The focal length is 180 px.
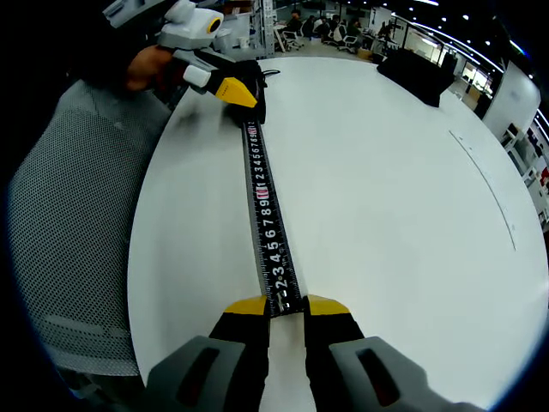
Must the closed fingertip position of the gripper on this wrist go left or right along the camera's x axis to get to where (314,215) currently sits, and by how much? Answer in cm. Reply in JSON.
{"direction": "right", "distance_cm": 2.6}

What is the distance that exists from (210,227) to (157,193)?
0.09 metres

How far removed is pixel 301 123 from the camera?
0.751 feet

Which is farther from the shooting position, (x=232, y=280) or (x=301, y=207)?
(x=301, y=207)

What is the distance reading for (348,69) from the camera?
15.12 inches

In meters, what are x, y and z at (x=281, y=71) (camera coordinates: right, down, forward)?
(0.003, -0.345, 0.354)

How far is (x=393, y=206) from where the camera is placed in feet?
0.53

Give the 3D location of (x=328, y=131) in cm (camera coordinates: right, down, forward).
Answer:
(6.2, -10.5, 21.8)

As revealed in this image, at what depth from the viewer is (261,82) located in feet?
0.64

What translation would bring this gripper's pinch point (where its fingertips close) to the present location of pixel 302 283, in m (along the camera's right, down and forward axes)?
(0.013, -0.006, 0.006)

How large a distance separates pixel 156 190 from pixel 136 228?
53 millimetres

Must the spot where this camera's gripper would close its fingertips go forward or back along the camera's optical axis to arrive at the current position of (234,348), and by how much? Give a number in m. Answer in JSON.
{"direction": "back", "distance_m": 0.073}

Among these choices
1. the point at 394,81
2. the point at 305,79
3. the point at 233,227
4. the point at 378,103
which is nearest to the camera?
the point at 233,227

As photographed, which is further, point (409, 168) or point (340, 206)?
point (409, 168)

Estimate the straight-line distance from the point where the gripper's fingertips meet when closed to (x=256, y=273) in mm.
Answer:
29

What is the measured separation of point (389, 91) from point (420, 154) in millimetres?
246

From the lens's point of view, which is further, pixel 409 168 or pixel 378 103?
pixel 378 103

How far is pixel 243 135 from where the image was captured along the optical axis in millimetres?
210

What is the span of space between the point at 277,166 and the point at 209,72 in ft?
0.45

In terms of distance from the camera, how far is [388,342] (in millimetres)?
100

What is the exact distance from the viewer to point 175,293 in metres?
0.13

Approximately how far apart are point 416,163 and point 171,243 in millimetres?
309

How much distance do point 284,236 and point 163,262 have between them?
0.12 meters

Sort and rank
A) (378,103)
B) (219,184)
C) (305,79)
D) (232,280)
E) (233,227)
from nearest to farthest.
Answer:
(232,280) < (233,227) < (219,184) < (378,103) < (305,79)

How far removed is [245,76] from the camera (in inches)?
7.24

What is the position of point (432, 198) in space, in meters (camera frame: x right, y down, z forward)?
(0.185, -0.015, 0.164)

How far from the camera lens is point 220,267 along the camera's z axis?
139mm
